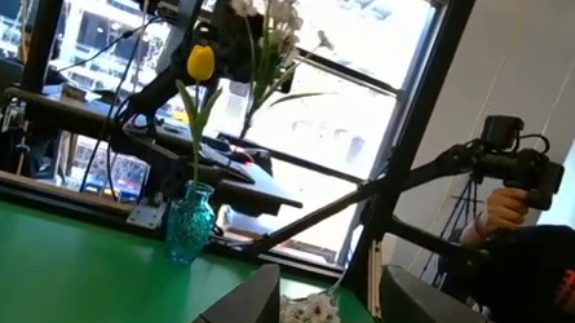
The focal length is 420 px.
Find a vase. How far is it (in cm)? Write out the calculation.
Position in the image: (191, 218)
Edge pixels: (180, 263), (200, 183)
Size in the image = sqrt((200 - 180)**2 + (263 - 183)**2) = 82 px
Physical size ~ 14.1 cm
Distance = focal length * physical size / size in the image = 420 * 14.1 / 82 = 72.2 cm
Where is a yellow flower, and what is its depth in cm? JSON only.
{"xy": [200, 61], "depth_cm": 62.7}
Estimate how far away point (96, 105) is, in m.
1.18
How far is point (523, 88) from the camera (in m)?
3.20
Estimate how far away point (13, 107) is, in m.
1.07
